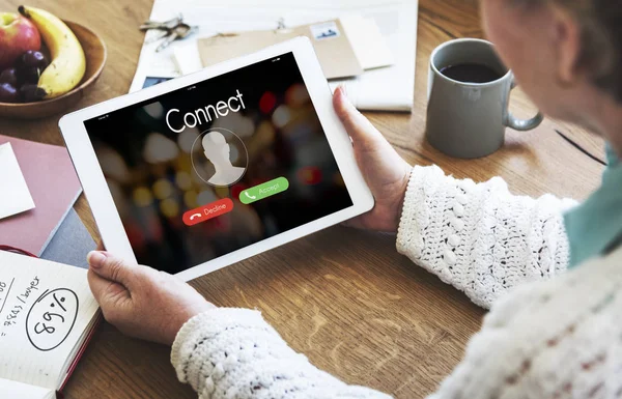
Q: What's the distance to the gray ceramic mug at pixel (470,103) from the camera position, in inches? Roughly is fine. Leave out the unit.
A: 37
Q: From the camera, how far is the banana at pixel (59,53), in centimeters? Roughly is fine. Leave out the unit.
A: 105
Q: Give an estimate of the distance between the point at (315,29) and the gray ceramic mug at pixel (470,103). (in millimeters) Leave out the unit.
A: 234
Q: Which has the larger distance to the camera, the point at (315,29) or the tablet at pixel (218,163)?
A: point at (315,29)
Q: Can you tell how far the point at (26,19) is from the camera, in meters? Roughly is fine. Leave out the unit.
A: 1.07
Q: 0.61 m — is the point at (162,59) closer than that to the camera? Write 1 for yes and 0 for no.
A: 0
